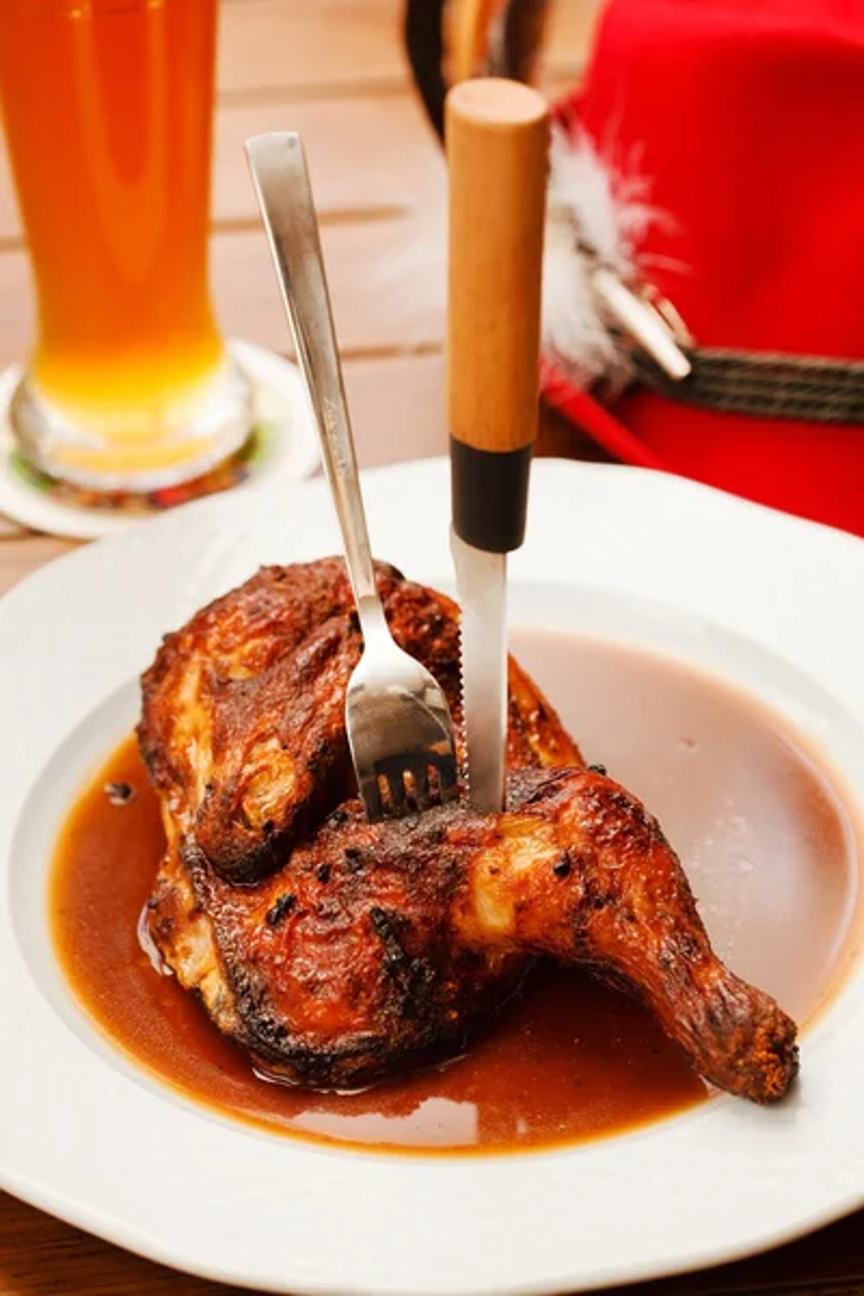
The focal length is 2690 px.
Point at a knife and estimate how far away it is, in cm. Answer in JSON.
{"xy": [491, 383], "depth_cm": 63.7}
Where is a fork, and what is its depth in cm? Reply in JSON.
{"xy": [383, 670], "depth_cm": 74.9}
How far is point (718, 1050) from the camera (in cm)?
67.9
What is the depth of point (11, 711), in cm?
83.7
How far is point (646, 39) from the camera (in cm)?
96.7
